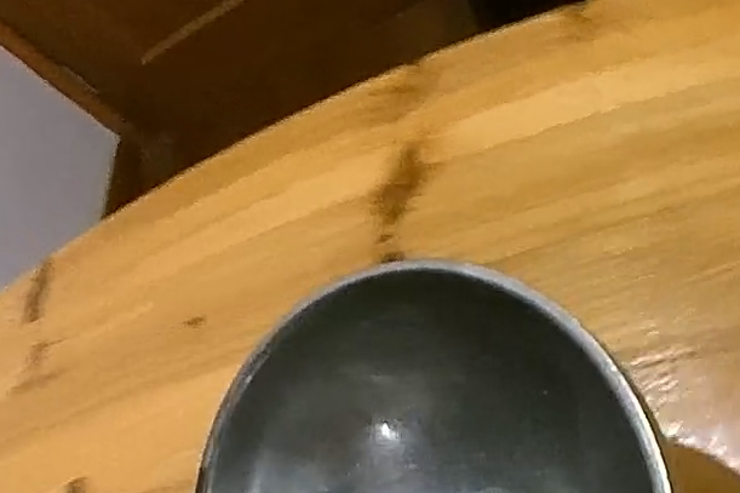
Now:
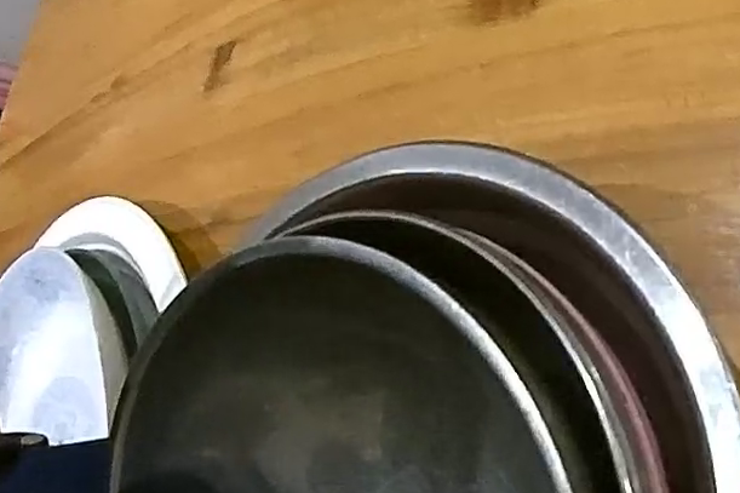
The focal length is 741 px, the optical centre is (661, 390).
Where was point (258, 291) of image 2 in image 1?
moved
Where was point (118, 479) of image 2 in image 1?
moved
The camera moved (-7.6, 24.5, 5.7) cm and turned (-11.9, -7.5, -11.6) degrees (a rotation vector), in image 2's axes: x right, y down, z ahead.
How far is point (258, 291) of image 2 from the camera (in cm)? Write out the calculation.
Same point in image 1: it moved, so can't triangulate
Depth ≈ 12.0 cm
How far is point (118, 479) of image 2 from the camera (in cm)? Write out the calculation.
Same point in image 1: it moved, so can't triangulate
Depth ≈ 12.8 cm
